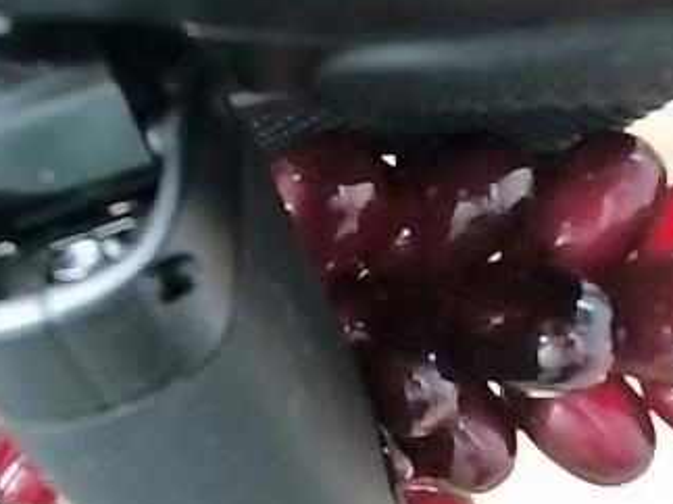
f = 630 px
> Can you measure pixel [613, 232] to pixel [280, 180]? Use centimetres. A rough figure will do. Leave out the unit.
5
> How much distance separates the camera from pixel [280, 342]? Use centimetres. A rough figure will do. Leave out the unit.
6
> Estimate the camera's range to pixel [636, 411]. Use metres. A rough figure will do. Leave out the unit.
0.10
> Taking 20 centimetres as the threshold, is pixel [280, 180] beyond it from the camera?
No.
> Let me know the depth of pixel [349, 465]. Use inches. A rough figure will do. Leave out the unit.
3
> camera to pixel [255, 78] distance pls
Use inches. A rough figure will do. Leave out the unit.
2
